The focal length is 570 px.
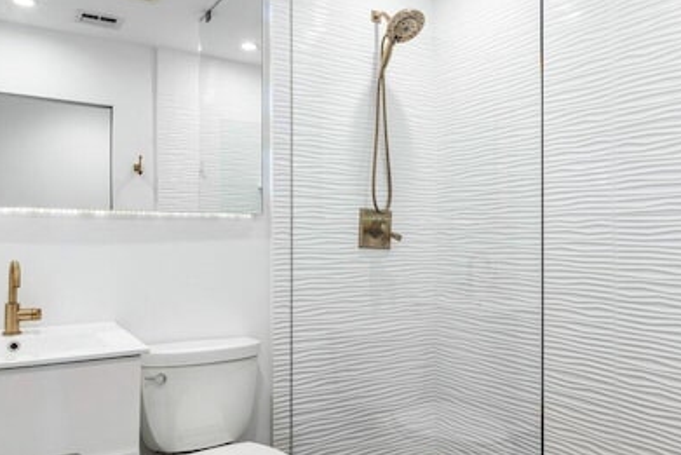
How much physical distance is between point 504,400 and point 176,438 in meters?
1.05

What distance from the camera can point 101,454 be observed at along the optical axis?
1508 millimetres

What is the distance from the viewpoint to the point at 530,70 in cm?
172

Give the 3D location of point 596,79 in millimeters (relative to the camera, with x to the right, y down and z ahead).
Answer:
(912, -524, 2071)

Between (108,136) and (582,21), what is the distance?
1717 mm

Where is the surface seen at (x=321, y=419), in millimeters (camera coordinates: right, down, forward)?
(-74, 743, 2182)

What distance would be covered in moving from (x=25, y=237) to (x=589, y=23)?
2.05m

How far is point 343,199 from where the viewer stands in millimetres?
2146

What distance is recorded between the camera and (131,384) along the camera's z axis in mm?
1560

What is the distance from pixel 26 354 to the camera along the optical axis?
1548 millimetres

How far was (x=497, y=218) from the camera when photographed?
5.68ft

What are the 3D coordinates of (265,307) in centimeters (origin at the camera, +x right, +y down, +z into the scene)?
(-30, 32, 225)

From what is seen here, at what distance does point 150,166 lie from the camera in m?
2.05

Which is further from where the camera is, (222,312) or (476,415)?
(222,312)

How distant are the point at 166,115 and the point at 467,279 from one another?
121cm

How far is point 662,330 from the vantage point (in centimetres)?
188

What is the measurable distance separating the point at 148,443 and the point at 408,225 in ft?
3.73

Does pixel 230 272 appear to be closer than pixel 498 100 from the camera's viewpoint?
No

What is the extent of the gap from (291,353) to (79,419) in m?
0.92

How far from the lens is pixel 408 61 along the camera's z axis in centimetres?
203
